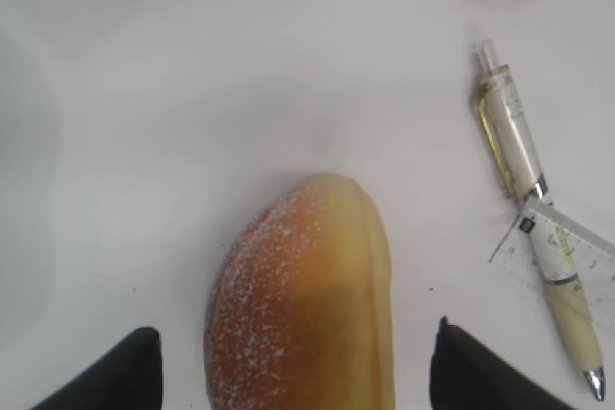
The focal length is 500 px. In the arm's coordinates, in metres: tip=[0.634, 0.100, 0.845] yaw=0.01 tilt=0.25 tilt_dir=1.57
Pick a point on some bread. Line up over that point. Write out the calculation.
Bread: pixel (299, 371)
Spot straight below the gripper: (295, 332)
Gap right in the image ≈ 0.001 m
Gap up in the image ≈ -0.011 m
Image right, in the arm's axes = (cos(yaw), sin(yaw)) = (cos(0.01), sin(0.01)) = (1.000, 0.010)
Image up, in the arm's axes = (-sin(yaw), cos(yaw)) = (-0.010, 1.000)
Move = gap right × image right + gap up × image up = 0.001 × (1.000, 0.010) + (-0.011) × (-0.010, 1.000) = (0.001, -0.011) m
Target = tip + move = (0.634, 0.100) + (0.001, -0.011) = (0.635, 0.089) m
Length of the move = √(0.001² + (-0.011)²) = 0.011 m
Lined up to begin with (within 0.02 m)? 0.011 < 0.02, so yes
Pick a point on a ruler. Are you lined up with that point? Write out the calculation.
Ruler: pixel (592, 253)
Spot straight below the gripper: (295, 332)
Gap right in the image ≈ 0.114 m
Gap up in the image ≈ 0.014 m
Image right, in the arm's axes = (cos(yaw), sin(yaw)) = (cos(0.01), sin(0.01)) = (1.000, 0.010)
Image up, in the arm's axes = (-sin(yaw), cos(yaw)) = (-0.010, 1.000)
Move = gap right × image right + gap up × image up = 0.114 × (1.000, 0.010) + 0.014 × (-0.010, 1.000) = (0.114, 0.015) m
Target = tip + move = (0.634, 0.100) + (0.114, 0.015) = (0.748, 0.115) m
Length of the move = √(0.114² + 0.015²) = 0.115 m
Lined up (within 0.02 m)? 0.115 ≥ 0.02, so no
